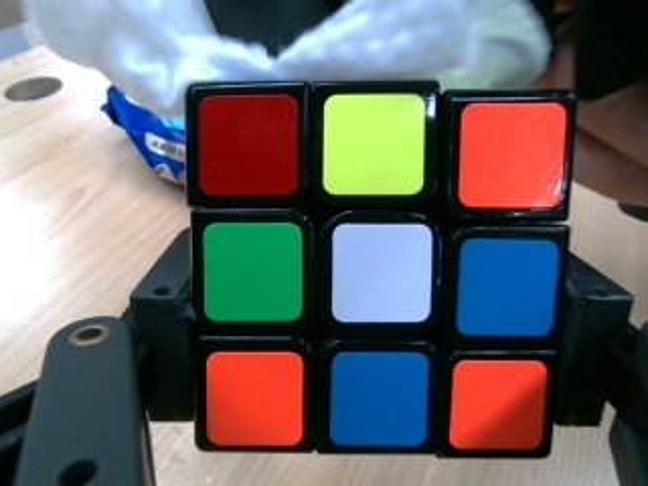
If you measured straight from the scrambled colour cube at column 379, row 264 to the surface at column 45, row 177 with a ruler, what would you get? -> 312 millimeters
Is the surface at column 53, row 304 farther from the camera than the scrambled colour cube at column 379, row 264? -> yes
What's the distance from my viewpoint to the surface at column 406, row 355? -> 74 millimeters
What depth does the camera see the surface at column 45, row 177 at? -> 302 millimeters
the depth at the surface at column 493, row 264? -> 72 millimeters
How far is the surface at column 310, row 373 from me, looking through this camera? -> 74 millimeters
